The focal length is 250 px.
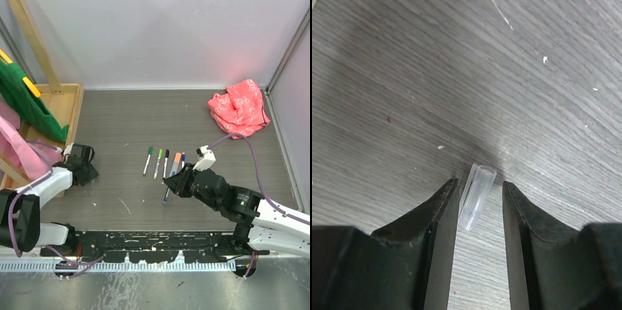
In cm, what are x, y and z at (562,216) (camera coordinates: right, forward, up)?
(6.7, 17.2, -4.2)

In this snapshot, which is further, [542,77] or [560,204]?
[560,204]

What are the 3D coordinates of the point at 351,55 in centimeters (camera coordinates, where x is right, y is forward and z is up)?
(-5.2, 11.8, 4.5)

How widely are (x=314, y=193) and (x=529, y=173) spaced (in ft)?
0.398

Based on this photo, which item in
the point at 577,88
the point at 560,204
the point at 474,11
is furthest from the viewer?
the point at 560,204

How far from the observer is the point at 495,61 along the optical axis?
127 mm

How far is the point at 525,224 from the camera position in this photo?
8.1cm

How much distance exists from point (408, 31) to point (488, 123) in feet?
0.194

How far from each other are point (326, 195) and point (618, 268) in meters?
0.146

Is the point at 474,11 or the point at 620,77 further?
the point at 620,77

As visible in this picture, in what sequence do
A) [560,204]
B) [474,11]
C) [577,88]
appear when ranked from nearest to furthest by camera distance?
[474,11] < [577,88] < [560,204]

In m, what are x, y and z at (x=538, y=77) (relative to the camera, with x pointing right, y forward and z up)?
(0.039, 0.134, 0.042)

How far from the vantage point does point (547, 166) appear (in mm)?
155

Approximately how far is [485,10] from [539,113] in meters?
0.059

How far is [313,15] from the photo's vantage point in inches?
4.33

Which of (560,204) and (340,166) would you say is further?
(560,204)

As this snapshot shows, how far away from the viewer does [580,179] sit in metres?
0.163

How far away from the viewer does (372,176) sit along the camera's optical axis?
0.141 meters

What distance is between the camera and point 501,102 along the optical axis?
0.446 ft

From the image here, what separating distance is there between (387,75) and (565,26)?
0.092m

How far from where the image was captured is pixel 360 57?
0.119 meters

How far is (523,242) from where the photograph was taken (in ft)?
0.239

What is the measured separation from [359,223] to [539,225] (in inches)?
4.44
